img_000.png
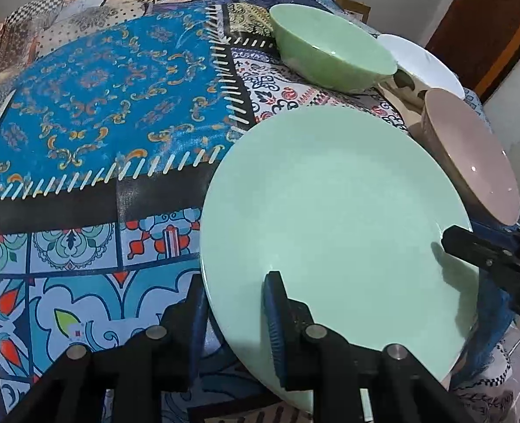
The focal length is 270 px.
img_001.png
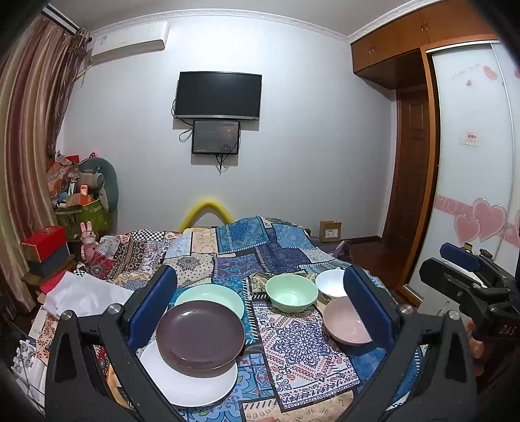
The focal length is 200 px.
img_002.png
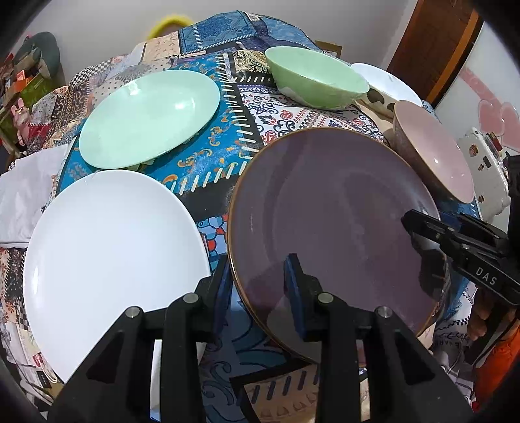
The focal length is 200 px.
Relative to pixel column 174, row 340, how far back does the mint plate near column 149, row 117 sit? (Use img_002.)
142 mm
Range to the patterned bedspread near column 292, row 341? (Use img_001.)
369 mm
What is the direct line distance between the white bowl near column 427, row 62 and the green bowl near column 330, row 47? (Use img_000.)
180 mm
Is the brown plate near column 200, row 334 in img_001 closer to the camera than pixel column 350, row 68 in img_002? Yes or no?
No
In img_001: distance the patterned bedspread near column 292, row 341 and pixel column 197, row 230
866 mm
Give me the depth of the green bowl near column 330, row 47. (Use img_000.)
282 mm
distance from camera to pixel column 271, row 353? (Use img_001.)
343 mm
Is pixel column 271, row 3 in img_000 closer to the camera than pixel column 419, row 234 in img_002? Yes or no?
No
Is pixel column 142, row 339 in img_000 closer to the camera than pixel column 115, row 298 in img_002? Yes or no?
Yes
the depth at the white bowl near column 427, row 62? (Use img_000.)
313 mm
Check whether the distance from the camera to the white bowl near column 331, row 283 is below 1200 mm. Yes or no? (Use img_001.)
Yes
